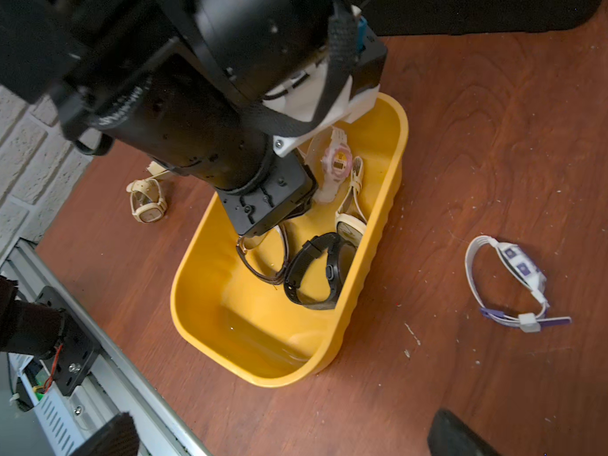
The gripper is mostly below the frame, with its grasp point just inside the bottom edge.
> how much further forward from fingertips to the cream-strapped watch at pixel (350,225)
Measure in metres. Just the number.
0.181
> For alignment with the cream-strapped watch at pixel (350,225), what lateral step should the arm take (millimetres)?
right: 53
